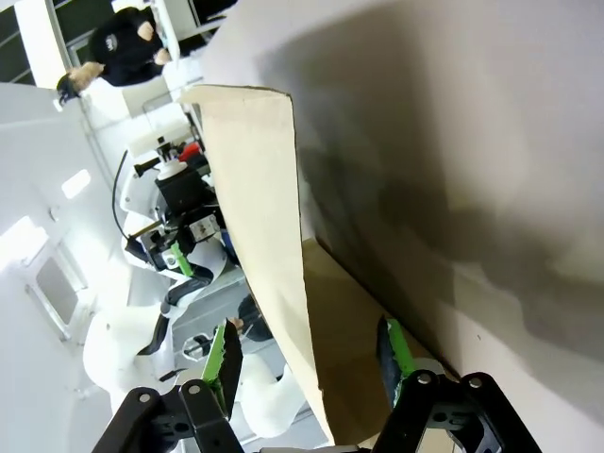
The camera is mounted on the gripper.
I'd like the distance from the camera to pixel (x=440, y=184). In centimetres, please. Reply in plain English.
Looking through the camera, pixel (x=440, y=184) is about 13 centimeters away.
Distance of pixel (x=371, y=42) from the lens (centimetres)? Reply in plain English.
The scene depth at pixel (x=371, y=42) is 13 centimeters.
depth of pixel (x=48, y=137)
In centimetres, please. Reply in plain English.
Pixel (x=48, y=137) is at a depth of 329 centimeters.
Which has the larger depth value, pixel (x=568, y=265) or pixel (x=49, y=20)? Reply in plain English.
Ranking pixel (x=568, y=265) and pixel (x=49, y=20) by depth, the farther comes out as pixel (x=49, y=20).
